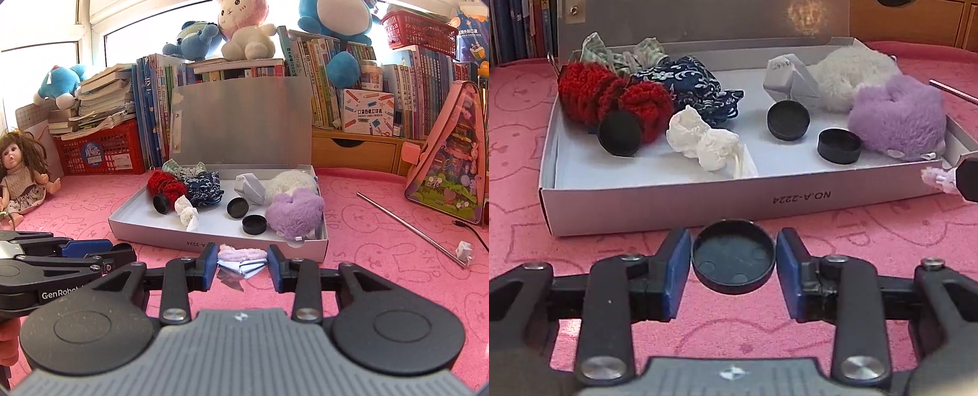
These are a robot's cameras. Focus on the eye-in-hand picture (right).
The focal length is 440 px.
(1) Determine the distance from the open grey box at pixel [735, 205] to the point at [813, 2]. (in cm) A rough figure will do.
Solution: My estimate is 29cm.
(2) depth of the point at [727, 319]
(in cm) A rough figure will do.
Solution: Around 21cm.
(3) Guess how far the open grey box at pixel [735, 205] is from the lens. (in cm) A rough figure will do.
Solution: Approximately 25cm.
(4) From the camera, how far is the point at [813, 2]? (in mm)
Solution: The point at [813, 2] sits about 433mm away.
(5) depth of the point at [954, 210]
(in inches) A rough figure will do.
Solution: Approximately 11in.
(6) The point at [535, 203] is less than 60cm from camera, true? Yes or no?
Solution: yes
